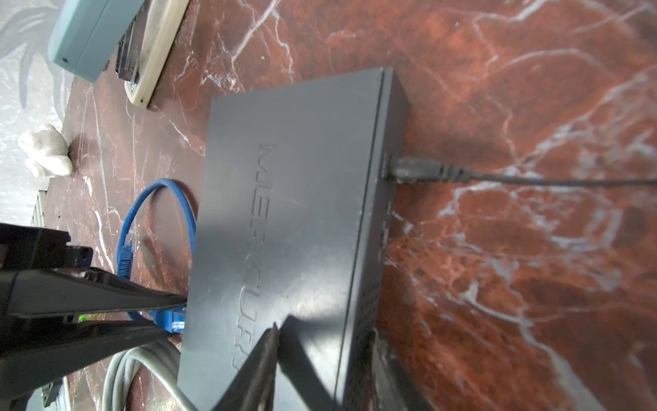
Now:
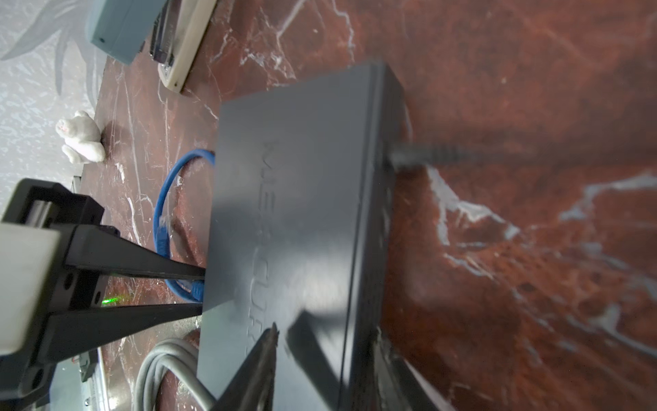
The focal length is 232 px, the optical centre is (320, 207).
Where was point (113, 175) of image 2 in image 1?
[80, 188]
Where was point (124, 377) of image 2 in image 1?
[89, 395]
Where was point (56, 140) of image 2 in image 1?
[19, 154]
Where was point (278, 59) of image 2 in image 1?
[233, 80]
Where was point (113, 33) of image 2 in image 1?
[76, 53]
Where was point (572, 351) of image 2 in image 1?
[450, 320]
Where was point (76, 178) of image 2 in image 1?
[41, 192]
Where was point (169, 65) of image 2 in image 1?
[135, 82]
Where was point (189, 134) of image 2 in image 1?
[155, 148]
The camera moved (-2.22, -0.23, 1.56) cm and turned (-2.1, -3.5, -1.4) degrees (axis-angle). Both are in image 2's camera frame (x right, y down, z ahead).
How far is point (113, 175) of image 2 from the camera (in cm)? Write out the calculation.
Same point in image 1: (80, 188)
Lens distortion: small
With the camera's turn undone = (80, 188) rotated by (2.1, 3.5, 1.4) degrees = (107, 175)
Disparity in x = 107 − 113 = -6 px, too small to triangulate
Depth ≈ 35.7 cm
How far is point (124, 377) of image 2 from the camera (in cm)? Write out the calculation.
Same point in image 1: (89, 395)
Lens distortion: small, but non-square pixels can throw off triangulation
Depth ≈ 29.6 cm
